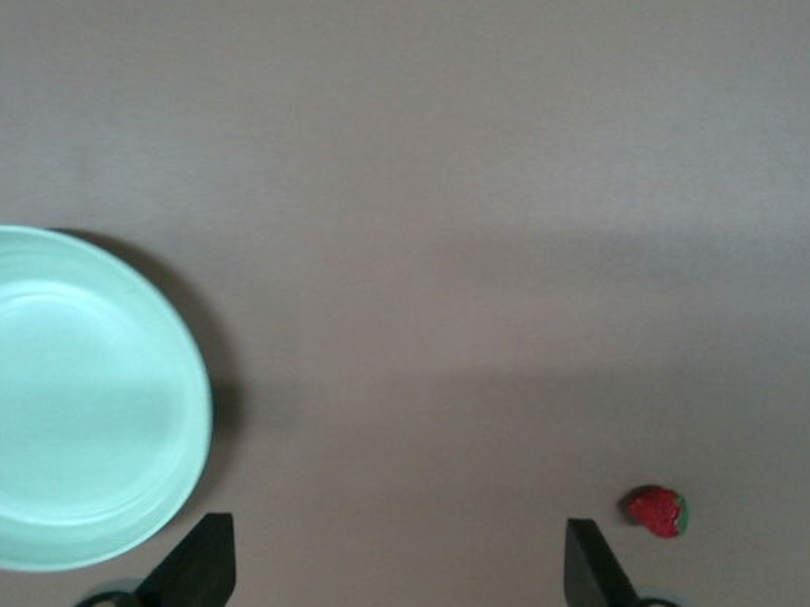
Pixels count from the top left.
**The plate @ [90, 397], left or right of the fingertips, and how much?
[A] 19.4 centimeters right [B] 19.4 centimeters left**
[B]

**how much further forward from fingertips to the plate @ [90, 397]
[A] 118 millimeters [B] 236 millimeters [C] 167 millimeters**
[C]

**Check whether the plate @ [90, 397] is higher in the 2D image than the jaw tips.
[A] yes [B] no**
[A]

